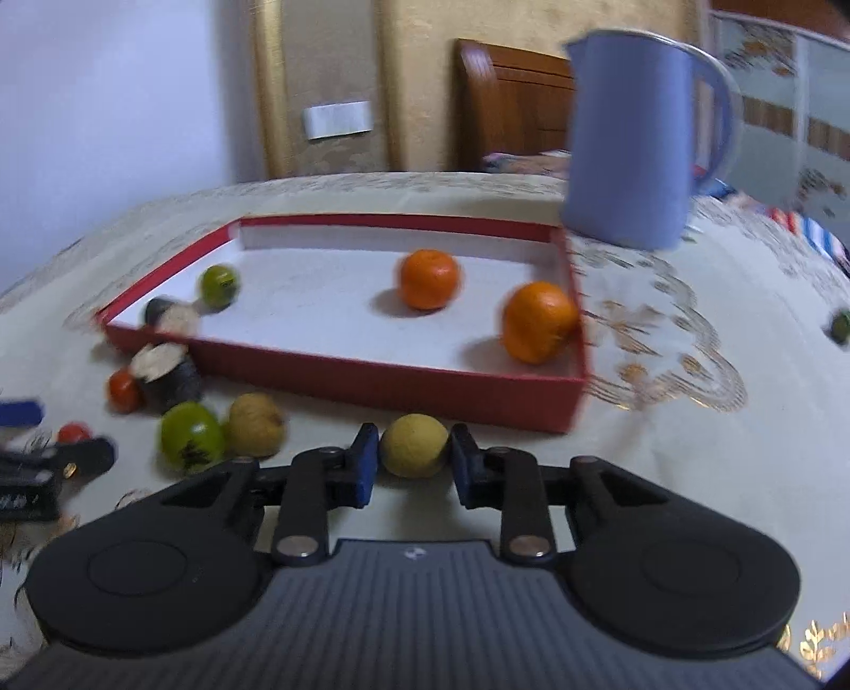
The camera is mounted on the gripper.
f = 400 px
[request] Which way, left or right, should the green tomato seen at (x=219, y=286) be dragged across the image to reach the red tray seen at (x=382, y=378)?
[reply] right
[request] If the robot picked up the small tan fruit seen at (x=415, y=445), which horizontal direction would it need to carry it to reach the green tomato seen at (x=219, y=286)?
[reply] left
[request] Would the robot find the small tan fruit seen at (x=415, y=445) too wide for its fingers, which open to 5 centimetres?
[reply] no
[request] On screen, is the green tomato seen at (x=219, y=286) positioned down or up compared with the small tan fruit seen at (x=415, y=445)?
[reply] up
